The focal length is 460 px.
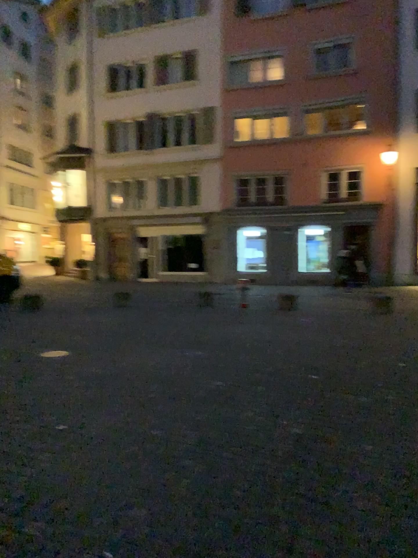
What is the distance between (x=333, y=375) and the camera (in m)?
4.57

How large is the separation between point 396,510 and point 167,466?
4.20 ft

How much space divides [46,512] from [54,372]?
2637mm

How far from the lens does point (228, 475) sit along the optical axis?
2.68 m

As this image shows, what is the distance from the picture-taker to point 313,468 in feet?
8.98

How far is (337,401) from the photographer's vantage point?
3.86 metres

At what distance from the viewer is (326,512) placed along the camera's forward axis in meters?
2.29

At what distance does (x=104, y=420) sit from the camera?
3.53 metres

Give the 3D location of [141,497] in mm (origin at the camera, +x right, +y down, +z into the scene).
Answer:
(-355, 1193, 2459)

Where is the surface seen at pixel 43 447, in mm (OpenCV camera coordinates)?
(-1103, 1165, 3092)

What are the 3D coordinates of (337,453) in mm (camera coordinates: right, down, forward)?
(819, 1142, 2922)

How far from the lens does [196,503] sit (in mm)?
2391

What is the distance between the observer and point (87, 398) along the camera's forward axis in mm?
4031

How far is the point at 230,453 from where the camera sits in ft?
9.70
